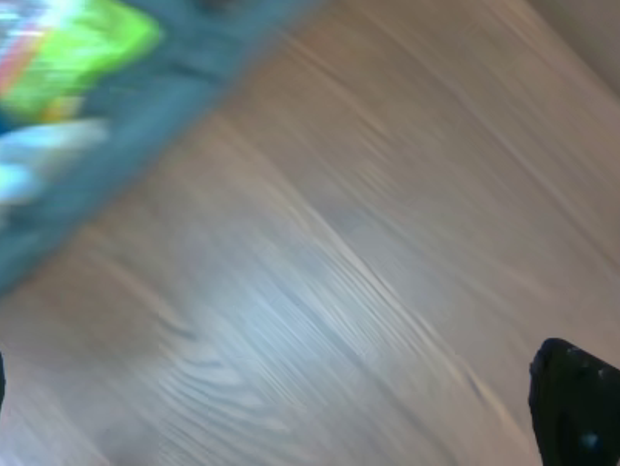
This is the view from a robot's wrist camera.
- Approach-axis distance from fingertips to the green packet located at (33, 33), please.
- approx. 37.5 centimetres
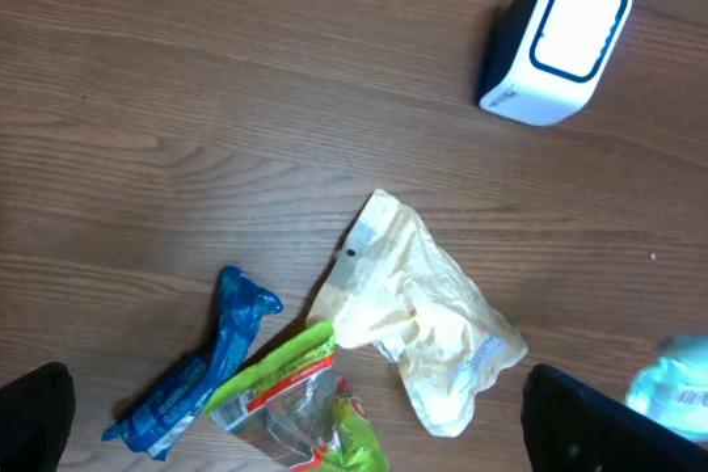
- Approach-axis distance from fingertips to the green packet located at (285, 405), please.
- approx. 18.0 centimetres
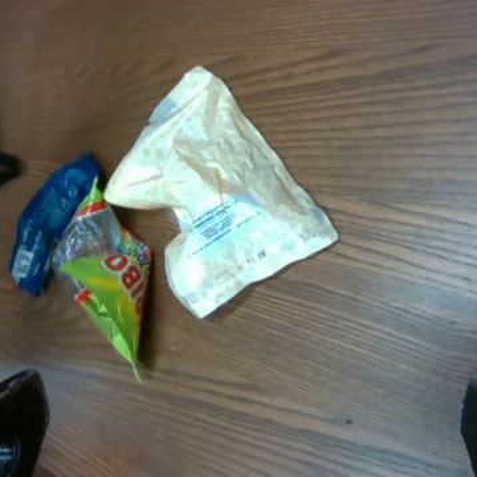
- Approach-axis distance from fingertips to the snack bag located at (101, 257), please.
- approx. 27.3 centimetres
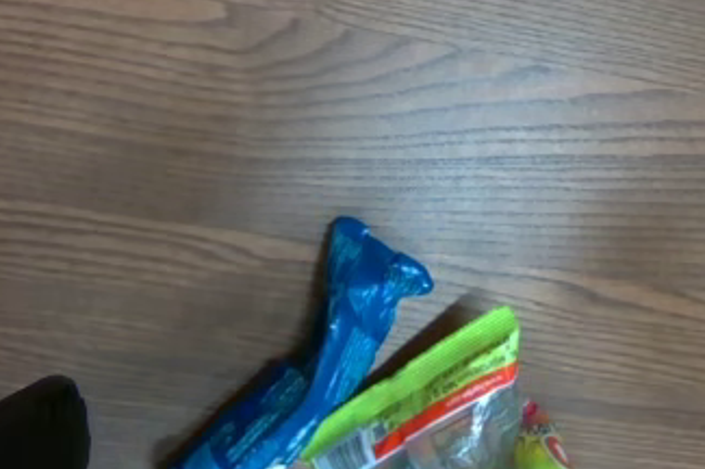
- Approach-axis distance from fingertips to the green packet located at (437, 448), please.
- approx. 18.0 centimetres
